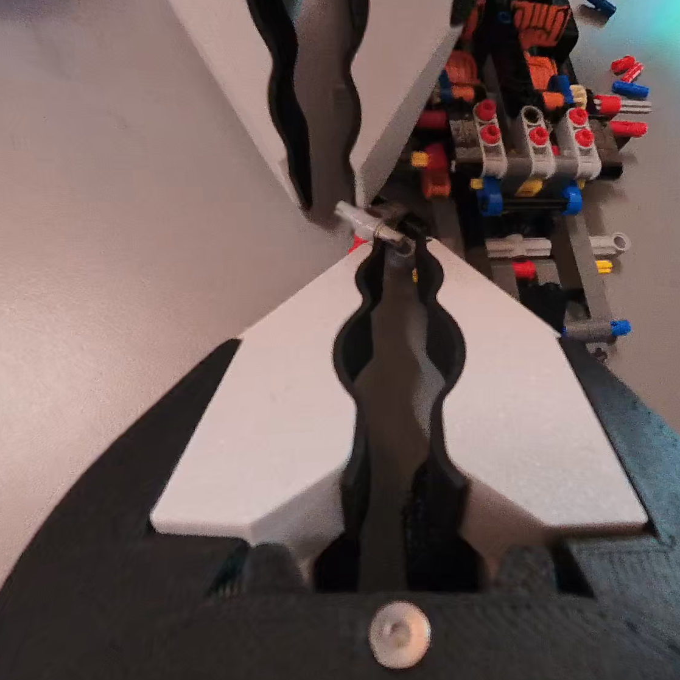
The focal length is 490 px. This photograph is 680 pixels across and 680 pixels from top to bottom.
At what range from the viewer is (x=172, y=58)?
0.563 ft

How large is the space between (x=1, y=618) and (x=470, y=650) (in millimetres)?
51

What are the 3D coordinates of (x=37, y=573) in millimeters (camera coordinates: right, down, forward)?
(-35, 27, 66)

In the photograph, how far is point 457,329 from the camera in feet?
0.31

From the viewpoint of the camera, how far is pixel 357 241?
0.16 m

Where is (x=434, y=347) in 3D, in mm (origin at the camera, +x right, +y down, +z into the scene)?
(22, 1, 109)

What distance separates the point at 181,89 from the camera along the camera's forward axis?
6.67 inches

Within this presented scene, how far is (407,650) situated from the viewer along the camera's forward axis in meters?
0.06

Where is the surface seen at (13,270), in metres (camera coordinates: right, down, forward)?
(-0.090, -0.021, 0.151)

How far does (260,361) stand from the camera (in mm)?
92

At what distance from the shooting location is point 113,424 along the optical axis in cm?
14.5

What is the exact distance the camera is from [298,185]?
143 millimetres

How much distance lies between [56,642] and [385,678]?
0.04 meters

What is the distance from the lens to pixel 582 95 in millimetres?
150
